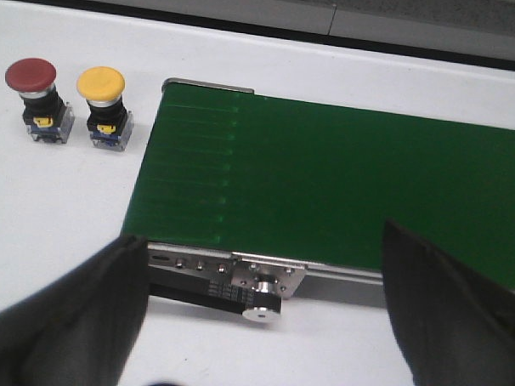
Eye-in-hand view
### If the red button seen at (30, 75) is the target, is a leftward correction in the camera view the wrong move?
no

### Does the yellow button seen at (99, 83) fall inside the right half of the frame?
no

